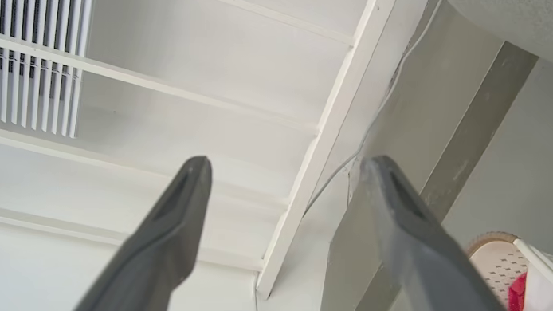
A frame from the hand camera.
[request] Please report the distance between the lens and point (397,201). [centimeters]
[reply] It's 9 centimeters away.
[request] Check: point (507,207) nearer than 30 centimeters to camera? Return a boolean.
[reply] false
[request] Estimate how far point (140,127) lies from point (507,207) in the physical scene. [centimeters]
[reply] Straight line: 84 centimeters.
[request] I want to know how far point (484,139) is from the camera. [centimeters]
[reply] 69 centimeters from the camera.
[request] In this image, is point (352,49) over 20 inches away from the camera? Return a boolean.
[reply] true
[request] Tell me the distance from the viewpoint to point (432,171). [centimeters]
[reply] That's 72 centimeters.
